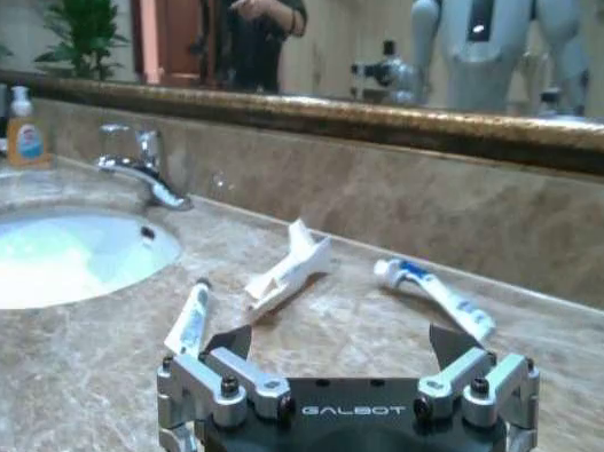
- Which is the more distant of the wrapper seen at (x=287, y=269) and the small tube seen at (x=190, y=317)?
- The wrapper
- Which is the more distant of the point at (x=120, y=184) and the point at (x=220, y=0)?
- The point at (x=220, y=0)
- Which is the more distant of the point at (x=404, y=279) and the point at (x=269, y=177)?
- The point at (x=269, y=177)
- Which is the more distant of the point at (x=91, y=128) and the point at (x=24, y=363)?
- The point at (x=91, y=128)
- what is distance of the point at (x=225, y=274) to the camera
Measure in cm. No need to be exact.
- Approx. 53 cm
